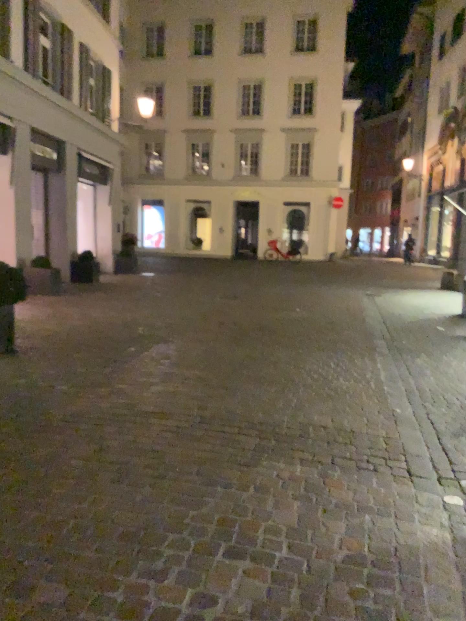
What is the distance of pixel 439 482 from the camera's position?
9.64 feet

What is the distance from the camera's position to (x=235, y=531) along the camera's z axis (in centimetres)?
235

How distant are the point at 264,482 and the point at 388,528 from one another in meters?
0.68

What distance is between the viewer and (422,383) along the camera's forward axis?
4.79 metres

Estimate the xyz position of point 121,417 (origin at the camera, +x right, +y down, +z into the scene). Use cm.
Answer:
(-79, 81, 369)

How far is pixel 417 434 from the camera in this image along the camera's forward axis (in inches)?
143

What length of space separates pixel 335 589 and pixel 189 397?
225 centimetres

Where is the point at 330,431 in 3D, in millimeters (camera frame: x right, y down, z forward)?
(674, 881, 3578)

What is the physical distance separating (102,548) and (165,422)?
1.43m

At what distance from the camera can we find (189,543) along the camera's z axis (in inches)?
88.7

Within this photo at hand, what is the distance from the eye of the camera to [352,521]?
8.16 ft

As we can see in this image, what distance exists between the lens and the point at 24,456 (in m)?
3.08

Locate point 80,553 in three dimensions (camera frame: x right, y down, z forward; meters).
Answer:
(-0.64, 1.04, 2.18)

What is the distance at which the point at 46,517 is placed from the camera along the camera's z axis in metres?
2.44

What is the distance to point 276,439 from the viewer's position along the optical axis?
134 inches

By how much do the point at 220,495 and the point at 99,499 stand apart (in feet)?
2.00
